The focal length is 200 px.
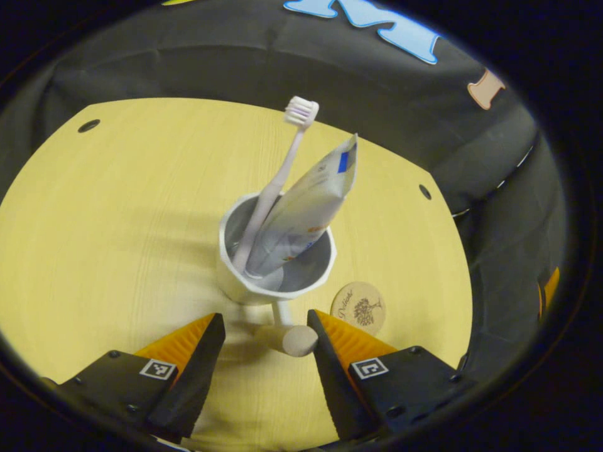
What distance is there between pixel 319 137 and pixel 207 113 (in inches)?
10.13

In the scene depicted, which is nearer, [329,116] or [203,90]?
[203,90]

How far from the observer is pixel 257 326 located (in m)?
0.191

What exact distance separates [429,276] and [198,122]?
0.602 meters

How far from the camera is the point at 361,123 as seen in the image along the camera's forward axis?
46.9cm

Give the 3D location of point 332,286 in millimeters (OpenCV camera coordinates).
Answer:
(44, 91, 257)

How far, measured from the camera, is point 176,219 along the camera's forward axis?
0.210 metres

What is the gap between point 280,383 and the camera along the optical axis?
162mm

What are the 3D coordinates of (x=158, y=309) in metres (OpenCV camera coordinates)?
(-0.144, 0.099, 0.152)

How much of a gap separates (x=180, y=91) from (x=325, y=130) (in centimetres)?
39.2

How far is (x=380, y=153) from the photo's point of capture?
1.746 ft

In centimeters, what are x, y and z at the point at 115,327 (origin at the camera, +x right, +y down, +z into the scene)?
(-18.9, 12.3, 11.5)

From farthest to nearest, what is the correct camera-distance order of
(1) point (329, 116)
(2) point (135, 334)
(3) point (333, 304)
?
1. (1) point (329, 116)
2. (3) point (333, 304)
3. (2) point (135, 334)

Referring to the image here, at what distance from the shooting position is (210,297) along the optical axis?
18.6 cm

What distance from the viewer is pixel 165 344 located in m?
0.077

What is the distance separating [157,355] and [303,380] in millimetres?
191

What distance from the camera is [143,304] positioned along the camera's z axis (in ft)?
0.480

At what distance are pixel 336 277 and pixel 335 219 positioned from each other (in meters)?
0.106

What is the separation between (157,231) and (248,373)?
215mm

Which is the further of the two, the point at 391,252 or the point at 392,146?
the point at 392,146

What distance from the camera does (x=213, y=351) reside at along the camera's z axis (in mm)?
98

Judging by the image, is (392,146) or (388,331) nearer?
(388,331)

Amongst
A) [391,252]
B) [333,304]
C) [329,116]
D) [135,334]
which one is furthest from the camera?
[329,116]
